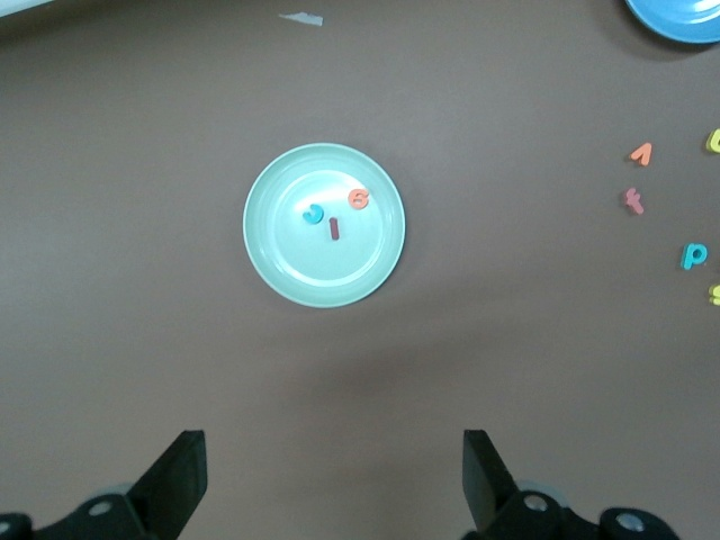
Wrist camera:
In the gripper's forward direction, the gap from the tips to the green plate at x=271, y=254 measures 38.8 centimeters.
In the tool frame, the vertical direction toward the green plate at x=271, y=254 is up.
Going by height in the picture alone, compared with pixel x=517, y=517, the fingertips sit higher.
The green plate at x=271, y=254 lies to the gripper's left.
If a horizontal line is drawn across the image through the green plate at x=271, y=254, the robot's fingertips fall below it.
